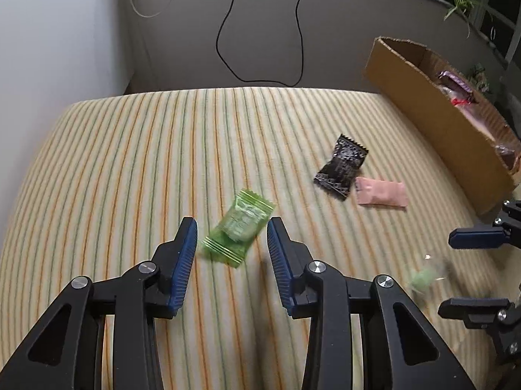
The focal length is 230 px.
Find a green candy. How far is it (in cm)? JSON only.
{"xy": [239, 228], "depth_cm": 13.5}
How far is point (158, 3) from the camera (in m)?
0.383
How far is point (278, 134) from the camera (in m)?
0.189
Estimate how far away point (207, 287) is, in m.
0.113
